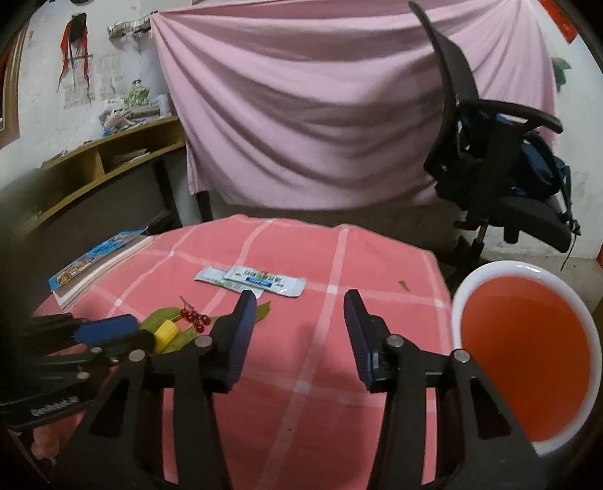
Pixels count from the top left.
What's the range from the camera to the wrappers located at (253, 281), in mm? No need to be exact. Number only.
Answer:
215
Give the pixel coordinates of a pink curtain.
Answer:
(320, 113)
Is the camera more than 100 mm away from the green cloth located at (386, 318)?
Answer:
not in this picture
For this image, determine the depth of pixel (105, 186). Use mm. No need to be exact. Number only.
Answer:
590
Between pixel (179, 126) and pixel (475, 167), what's the distance, in mm? No need to be exact. Number only.
Answer:
1135
Depth to the yellow block, please. Use mm. No need to be exact. Number only.
Answer:
150
